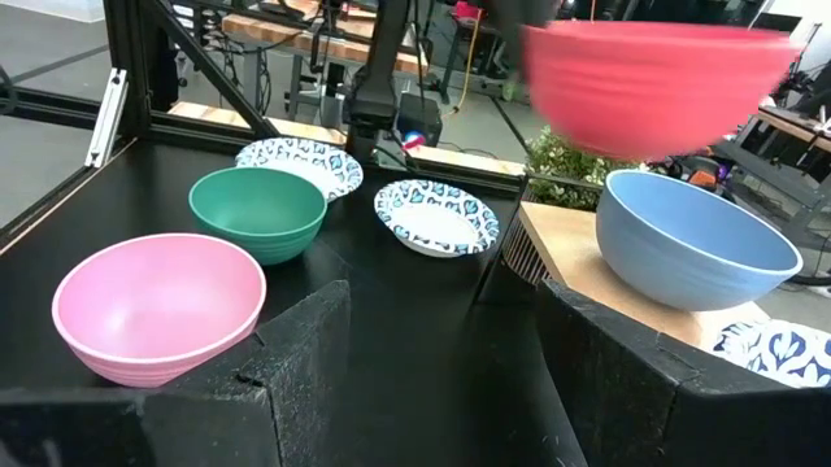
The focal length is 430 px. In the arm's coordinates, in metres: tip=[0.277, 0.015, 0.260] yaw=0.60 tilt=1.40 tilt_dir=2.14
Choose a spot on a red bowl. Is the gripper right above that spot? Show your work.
Red bowl: pixel (636, 91)
Going straight down, the gripper lands: below the picture
Offset right in the picture ≈ 0.093 m
Offset up in the picture ≈ 0.134 m
Picture right, in the arm's axes = (cos(yaw), sin(yaw)) = (cos(0.60), sin(0.60)) = (0.825, 0.565)
Picture up, in the arm's axes = (-sin(yaw), cos(yaw)) = (-0.565, 0.825)
Move = offset right * picture right + offset up * picture up = 0.093 * (0.825, 0.565) + 0.134 * (-0.565, 0.825) = (0.001, 0.163) m
Goal = tip + move = (0.277, 0.015) + (0.001, 0.163) = (0.278, 0.178) m
Length of the move = sqrt(0.001^2 + 0.163^2) = 0.163 m
Lined up (within 0.02 m)? 0.163 >= 0.02, so no
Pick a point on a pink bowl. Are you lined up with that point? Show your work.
Pink bowl: pixel (157, 304)
Going straight down, the gripper lands: below the picture
Offset right in the picture ≈ -0.212 m
Offset up in the picture ≈ 0.234 m
Picture right, in the arm's axes = (cos(yaw), sin(yaw)) = (cos(0.60), sin(0.60)) = (0.825, 0.565)
Picture up, in the arm's axes = (-sin(yaw), cos(yaw)) = (-0.565, 0.825)
Move = offset right * picture right + offset up * picture up = -0.212 * (0.825, 0.565) + 0.234 * (-0.565, 0.825) = (-0.307, 0.073) m
Goal = tip + move = (0.277, 0.015) + (-0.307, 0.073) = (-0.030, 0.088) m
Length of the move = sqrt((-0.307)^2 + 0.073^2) = 0.316 m
Lined up (within 0.02 m)? 0.316 >= 0.02, so no
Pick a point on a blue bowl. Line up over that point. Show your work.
Blue bowl: pixel (691, 248)
Going straight down, the gripper lands: below the picture
Offset right in the picture ≈ 0.192 m
Offset up in the picture ≈ 0.160 m
Picture right, in the arm's axes = (cos(yaw), sin(yaw)) = (cos(0.60), sin(0.60)) = (0.825, 0.565)
Picture up, in the arm's axes = (-sin(yaw), cos(yaw)) = (-0.565, 0.825)
Move = offset right * picture right + offset up * picture up = 0.192 * (0.825, 0.565) + 0.160 * (-0.565, 0.825) = (0.068, 0.240) m
Goal = tip + move = (0.277, 0.015) + (0.068, 0.240) = (0.345, 0.255) m
Length of the move = sqrt(0.068^2 + 0.240^2) = 0.249 m
Lined up before moving (within 0.02 m)? 0.249 >= 0.02, so no
